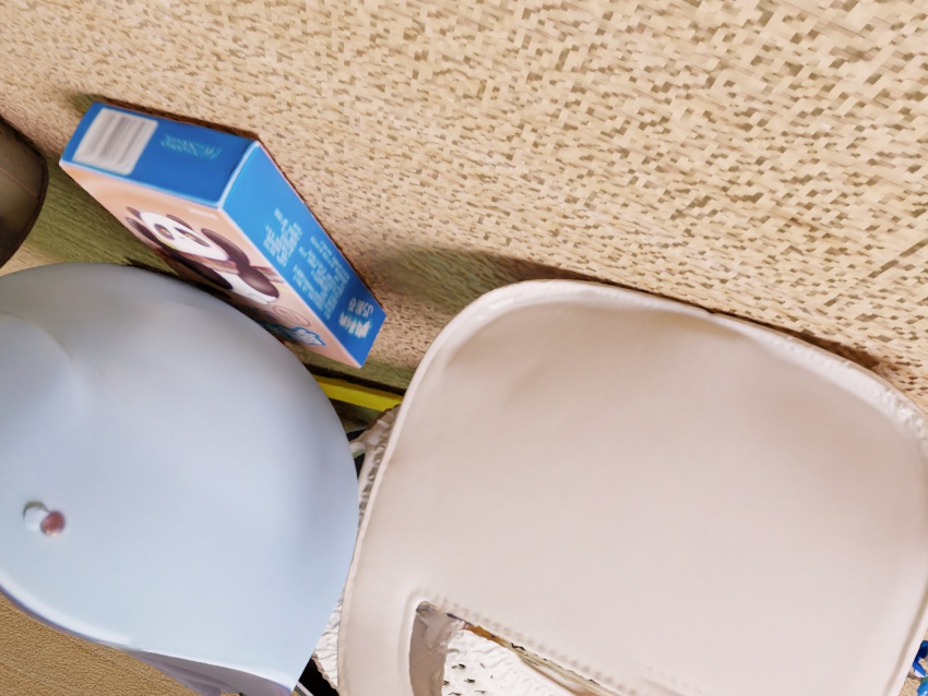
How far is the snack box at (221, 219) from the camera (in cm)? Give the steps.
Endpoints: (77, 126), (383, 322)
Physical size: about 16.3 cm
Size in the image = sqrt((383 - 77)^2 + (322 - 126)^2) = 363 px
Focal length: about 1000 px
Distance = focal length * physical size / size in the image = 1000 * 16.3 / 363 = 44.9 cm
